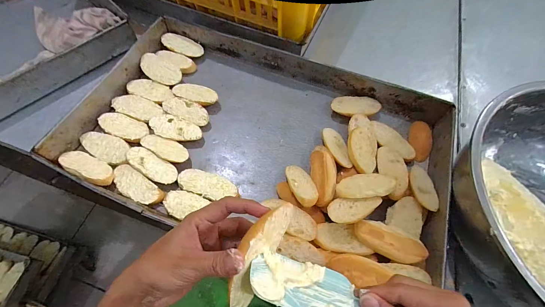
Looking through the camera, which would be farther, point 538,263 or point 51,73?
point 51,73

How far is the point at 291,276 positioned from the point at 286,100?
0.374 m

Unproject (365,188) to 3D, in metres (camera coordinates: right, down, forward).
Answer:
(0.136, 0.051, 0.379)

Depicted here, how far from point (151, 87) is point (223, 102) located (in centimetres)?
14.2

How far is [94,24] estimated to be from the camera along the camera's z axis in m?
0.525

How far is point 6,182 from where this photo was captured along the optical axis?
41.57 inches

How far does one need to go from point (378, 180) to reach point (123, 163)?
410 mm

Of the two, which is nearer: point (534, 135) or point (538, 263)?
point (538, 263)

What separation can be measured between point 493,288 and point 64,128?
2.197 ft

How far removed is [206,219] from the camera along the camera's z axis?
0.241 metres

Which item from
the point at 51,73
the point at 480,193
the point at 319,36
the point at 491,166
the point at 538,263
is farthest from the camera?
the point at 319,36

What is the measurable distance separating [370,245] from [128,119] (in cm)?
45.4

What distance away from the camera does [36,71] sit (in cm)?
47.0

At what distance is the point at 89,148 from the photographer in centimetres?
44.2

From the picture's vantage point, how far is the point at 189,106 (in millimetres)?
480

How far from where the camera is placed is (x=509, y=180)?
43.4cm

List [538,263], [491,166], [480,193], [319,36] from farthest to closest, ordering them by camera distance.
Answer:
[319,36] → [491,166] → [538,263] → [480,193]

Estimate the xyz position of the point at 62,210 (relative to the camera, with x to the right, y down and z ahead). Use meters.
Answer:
(-0.817, 0.221, 1.008)

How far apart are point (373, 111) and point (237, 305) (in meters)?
0.408

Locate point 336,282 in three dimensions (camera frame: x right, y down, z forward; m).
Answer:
(0.056, 0.114, 0.229)

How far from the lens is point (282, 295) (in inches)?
7.89

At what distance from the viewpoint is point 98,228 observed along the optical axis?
1022 mm
